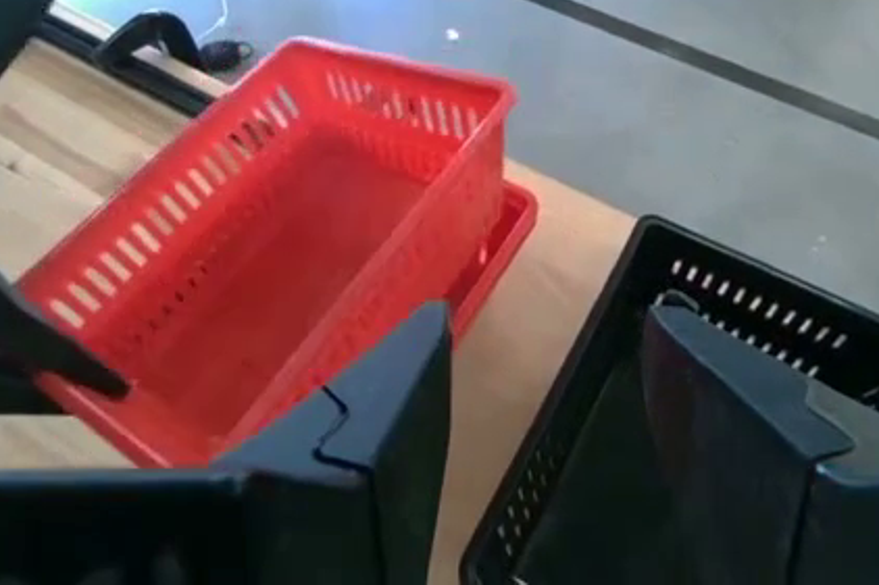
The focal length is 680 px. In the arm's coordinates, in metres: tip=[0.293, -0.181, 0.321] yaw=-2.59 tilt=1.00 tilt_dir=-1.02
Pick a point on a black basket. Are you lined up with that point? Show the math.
Black basket: at (611, 440)
Spot straight below the gripper: (516, 530)
Error right in the image ≈ 0.041 m
Error up in the image ≈ 0.043 m
Image right, in the arm's axes = (cos(yaw), sin(yaw)) = (cos(-2.59), sin(-2.59)) = (-0.852, -0.524)
Image up, in the arm's axes = (-sin(yaw), cos(yaw)) = (0.524, -0.852)
Move = error right × image right + error up × image up = 0.041 × (-0.852, -0.524) + 0.043 × (0.524, -0.852) = (-0.012, -0.058) m
New position = tip + move = (0.293, -0.181) + (-0.012, -0.058) = (0.281, -0.239) m
Distance to move = √((-0.012)² + (-0.058)²) = 0.059 m
Lined up (within 0.02 m)? 0.059 ≥ 0.02, so no
